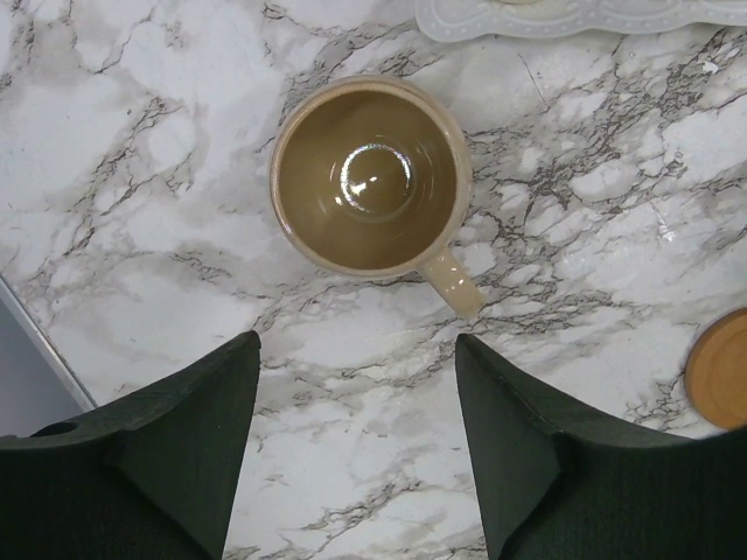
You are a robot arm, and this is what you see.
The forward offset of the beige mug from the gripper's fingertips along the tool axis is 6.0 inches.
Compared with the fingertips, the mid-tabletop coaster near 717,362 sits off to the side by 9.2 inches right.
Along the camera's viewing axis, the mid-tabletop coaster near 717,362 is 11.8 inches out.
